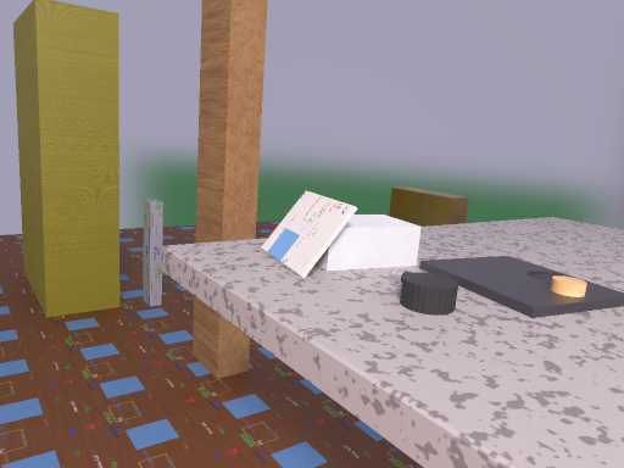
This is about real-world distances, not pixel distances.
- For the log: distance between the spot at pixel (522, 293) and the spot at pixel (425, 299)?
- 0.104 m.
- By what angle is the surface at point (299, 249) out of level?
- 52 deg.
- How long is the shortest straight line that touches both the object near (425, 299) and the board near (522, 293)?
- 0.045 m.
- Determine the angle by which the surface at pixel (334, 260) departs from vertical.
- 1 deg.
